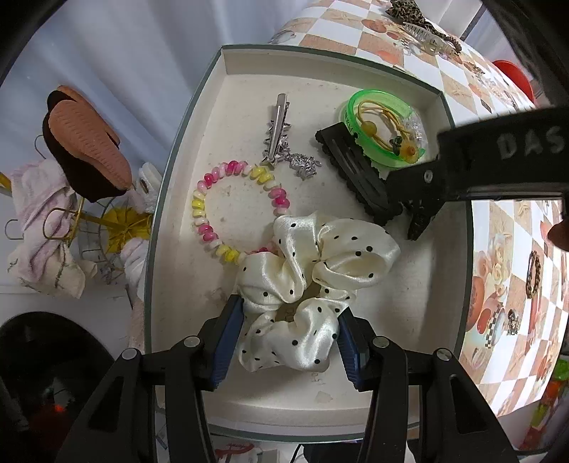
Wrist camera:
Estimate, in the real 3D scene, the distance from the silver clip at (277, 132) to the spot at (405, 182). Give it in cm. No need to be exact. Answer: Roughly 10cm in a straight line.
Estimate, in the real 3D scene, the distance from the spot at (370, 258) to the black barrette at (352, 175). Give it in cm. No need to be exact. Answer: Roughly 7cm in a straight line.
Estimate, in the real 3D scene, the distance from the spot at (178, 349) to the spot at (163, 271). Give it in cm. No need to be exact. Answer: Roughly 7cm in a straight line.
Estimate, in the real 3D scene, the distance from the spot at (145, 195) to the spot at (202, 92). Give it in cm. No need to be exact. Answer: Roughly 50cm in a straight line.
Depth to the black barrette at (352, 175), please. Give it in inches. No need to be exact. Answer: The camera is 6in from the black barrette at (352, 175).
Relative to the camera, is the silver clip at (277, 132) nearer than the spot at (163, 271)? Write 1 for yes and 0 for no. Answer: 0
